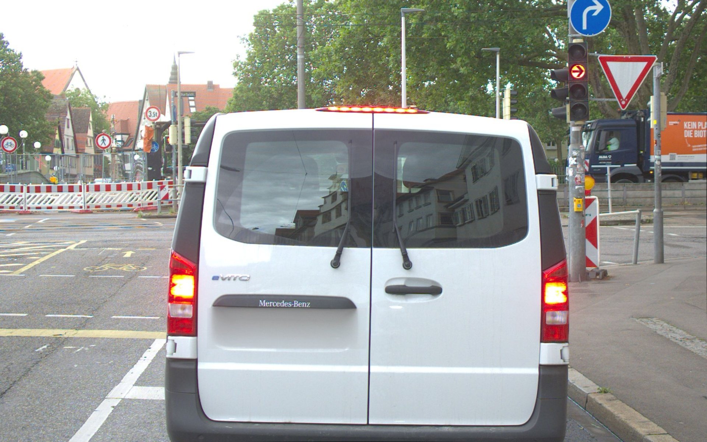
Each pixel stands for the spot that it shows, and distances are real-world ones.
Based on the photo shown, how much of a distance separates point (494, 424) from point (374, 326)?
0.68m

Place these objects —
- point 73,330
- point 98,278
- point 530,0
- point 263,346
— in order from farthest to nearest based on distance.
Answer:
point 530,0 > point 98,278 > point 73,330 > point 263,346

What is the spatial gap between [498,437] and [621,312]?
8854 millimetres

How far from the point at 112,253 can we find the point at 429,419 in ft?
58.1

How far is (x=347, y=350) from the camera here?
5430mm

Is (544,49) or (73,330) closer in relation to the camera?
(73,330)

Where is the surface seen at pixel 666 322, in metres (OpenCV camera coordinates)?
(3.32, 1.11, 13.30)

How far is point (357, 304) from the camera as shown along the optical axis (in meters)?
5.44

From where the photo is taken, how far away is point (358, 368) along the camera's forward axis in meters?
5.44

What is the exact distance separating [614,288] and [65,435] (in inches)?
416

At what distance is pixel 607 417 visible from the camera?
819 centimetres

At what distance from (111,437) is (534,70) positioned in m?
50.4

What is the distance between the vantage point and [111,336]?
1197 centimetres

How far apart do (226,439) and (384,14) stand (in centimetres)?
4118

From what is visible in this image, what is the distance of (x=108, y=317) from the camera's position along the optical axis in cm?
1335

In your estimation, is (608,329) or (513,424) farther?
(608,329)

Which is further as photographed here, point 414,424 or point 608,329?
point 608,329

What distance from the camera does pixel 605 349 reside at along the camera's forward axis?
432 inches

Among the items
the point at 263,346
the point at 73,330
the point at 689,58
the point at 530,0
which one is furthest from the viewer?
the point at 689,58

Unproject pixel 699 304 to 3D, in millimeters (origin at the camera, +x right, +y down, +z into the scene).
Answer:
(4103, 1024, 14840)

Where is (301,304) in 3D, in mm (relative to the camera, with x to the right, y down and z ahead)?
(-214, 379, 5446)

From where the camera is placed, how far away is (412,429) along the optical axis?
18.0ft

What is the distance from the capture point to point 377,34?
48.1m
